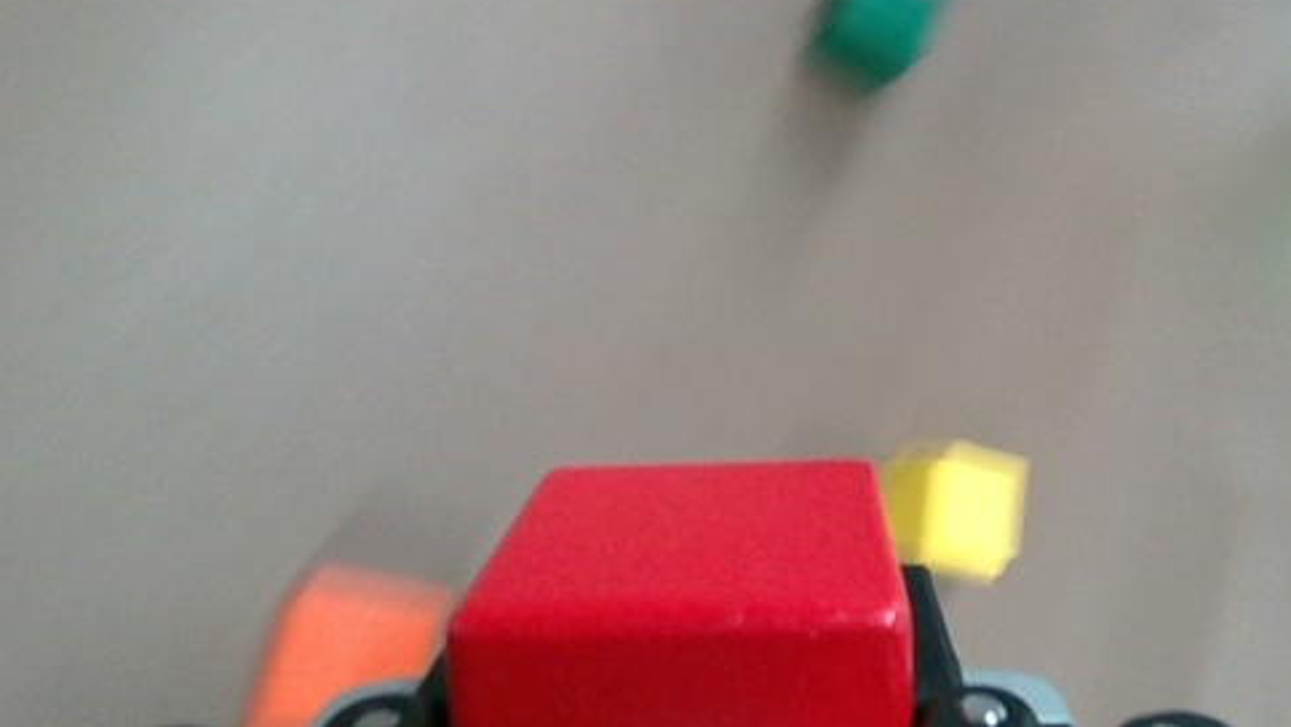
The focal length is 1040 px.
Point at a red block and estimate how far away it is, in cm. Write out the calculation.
Position in the image: (680, 669)
Edges: (450, 660), (910, 660)
Apparent size = 910 - 450 = 460 px
Physical size: about 5.2 cm
Depth = focal length * physical size / apparent size = 1040 * 5.2 / 460 = 11.8 cm
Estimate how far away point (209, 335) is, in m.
0.409
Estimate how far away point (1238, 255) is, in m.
0.749
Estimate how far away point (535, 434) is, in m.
0.464
